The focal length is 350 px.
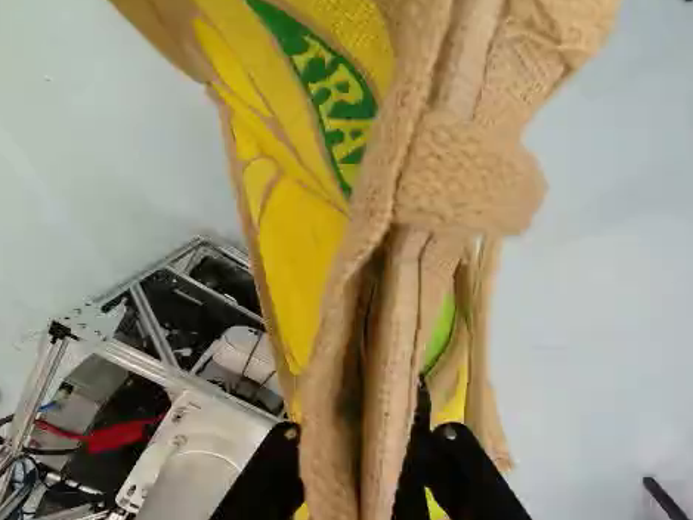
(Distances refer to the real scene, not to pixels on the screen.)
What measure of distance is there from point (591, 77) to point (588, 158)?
0.197m

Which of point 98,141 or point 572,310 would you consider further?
point 572,310

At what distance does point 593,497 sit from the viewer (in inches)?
51.02

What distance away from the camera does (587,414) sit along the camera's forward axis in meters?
1.176

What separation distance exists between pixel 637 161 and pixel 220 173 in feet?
3.671

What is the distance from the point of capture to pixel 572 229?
984 mm

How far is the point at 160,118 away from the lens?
92.1cm

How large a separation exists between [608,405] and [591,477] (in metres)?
0.355

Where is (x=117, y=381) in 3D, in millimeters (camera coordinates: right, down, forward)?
(-378, 203, 594)

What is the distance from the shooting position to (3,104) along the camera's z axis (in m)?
0.915

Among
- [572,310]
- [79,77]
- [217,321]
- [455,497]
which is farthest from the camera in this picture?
[572,310]

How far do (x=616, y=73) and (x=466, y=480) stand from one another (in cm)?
113.4

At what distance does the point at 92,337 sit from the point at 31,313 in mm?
862

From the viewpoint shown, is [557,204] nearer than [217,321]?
No

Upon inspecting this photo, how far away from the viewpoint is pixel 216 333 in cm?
68.8

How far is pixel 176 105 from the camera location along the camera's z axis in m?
0.911

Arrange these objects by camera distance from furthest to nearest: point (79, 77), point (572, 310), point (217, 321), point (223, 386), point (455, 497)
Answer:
1. point (572, 310)
2. point (79, 77)
3. point (217, 321)
4. point (223, 386)
5. point (455, 497)

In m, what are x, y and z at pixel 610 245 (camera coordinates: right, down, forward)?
(0.782, -0.041, 0.997)

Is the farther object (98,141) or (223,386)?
(98,141)

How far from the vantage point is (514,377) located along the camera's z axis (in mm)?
1132

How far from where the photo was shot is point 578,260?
39.83 inches

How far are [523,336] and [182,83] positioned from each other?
1.180 metres

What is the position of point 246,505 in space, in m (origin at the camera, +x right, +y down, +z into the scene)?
(-0.028, 0.070, 0.097)
